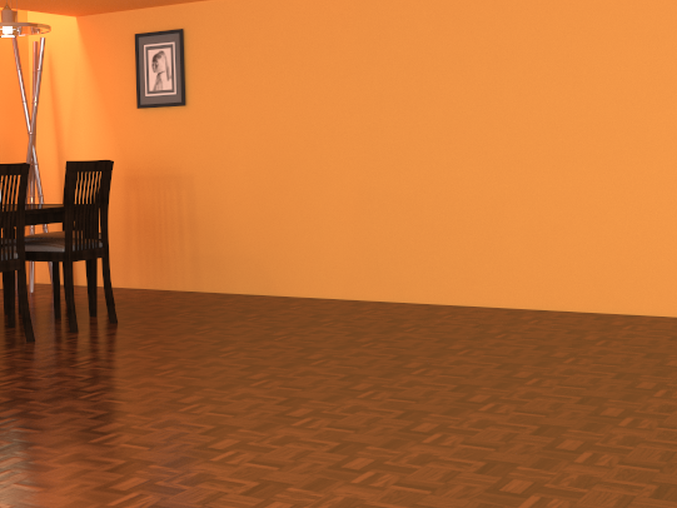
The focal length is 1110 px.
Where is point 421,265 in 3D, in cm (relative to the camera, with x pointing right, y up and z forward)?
(43, -6, 588)

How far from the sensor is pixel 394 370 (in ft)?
13.6

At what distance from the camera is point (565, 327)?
5066 mm

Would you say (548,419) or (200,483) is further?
(548,419)

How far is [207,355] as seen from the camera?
4493 millimetres

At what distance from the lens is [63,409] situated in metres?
3.58

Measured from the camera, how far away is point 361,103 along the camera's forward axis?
5.95 m

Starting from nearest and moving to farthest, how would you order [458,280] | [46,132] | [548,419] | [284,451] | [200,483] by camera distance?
[200,483] < [284,451] < [548,419] < [458,280] < [46,132]

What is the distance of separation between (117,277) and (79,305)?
824 millimetres

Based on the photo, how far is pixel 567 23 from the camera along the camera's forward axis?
5.39m

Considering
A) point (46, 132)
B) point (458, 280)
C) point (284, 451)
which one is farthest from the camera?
point (46, 132)

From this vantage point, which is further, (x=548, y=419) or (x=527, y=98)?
(x=527, y=98)

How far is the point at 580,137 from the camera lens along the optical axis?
5.42 metres

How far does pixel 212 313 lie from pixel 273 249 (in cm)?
75

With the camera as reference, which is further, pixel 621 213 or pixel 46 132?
pixel 46 132

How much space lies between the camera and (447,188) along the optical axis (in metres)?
5.76

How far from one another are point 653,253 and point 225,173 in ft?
7.91

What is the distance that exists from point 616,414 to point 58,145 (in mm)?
4570

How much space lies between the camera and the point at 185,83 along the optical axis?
21.3 ft

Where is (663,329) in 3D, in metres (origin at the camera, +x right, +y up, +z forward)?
(1.39, -0.32, 4.96)

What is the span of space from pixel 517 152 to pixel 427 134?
0.49 m

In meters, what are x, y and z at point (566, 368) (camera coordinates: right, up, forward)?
(0.81, -0.41, 4.15)

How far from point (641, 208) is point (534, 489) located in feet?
9.42
